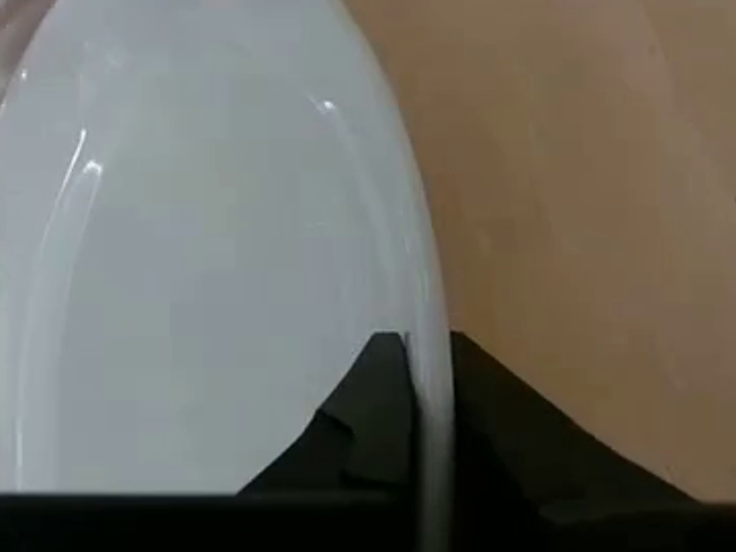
- Which would the camera see as farther away: point 591,428 or point 260,434?
- The farther one is point 591,428.
- Does point 685,211 lie beyond 0.08 meters of the camera?
- Yep.
- How far does the camera sit from point 54,86 in m?
- Depth: 0.173 meters.
- Report the depth value at point 31,201. Give it in m.
- 0.179 meters.
